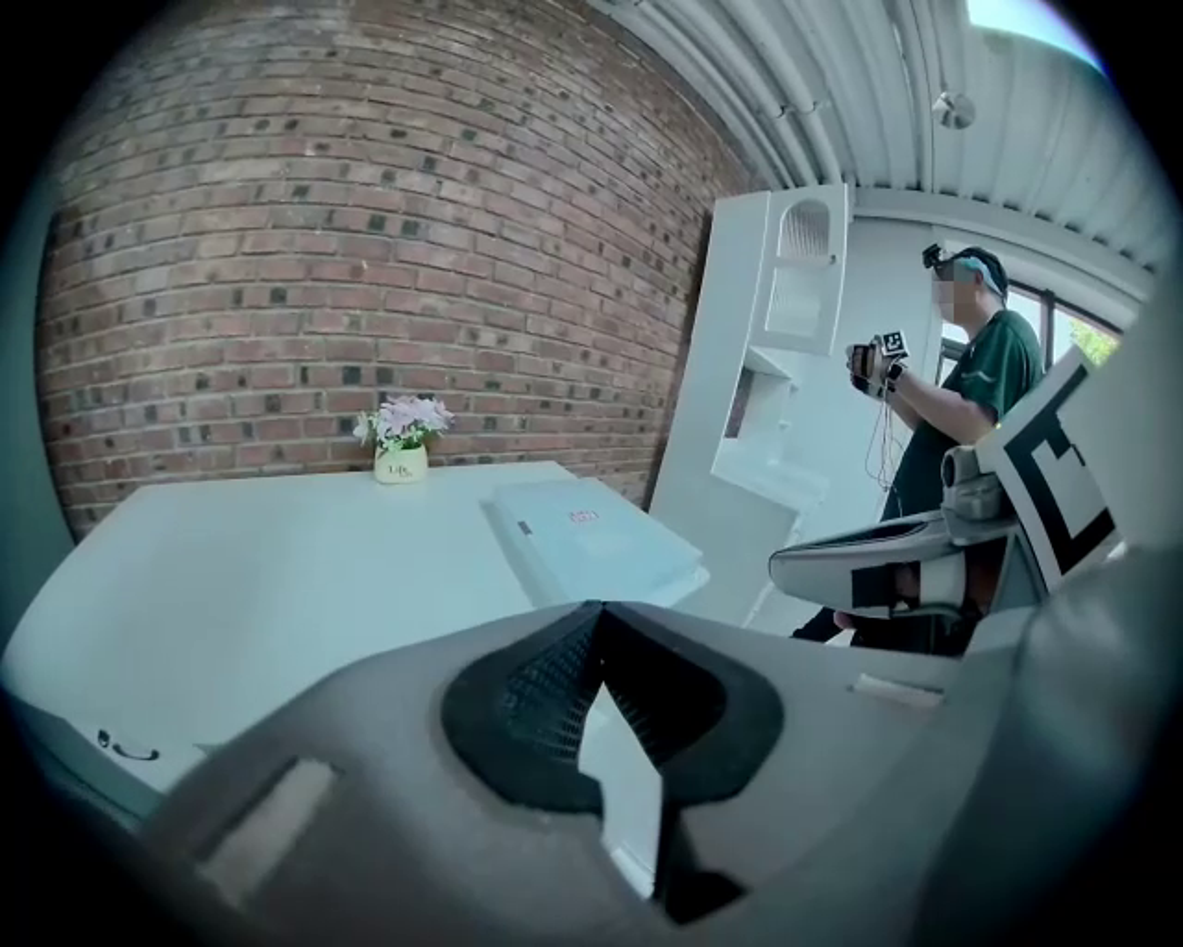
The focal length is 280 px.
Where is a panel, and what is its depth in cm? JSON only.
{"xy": [594, 542], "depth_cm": 40.1}
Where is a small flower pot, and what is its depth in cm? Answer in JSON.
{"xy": [400, 444], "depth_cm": 50.3}
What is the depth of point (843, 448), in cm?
140.6
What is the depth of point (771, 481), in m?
1.148
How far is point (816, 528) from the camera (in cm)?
153.7
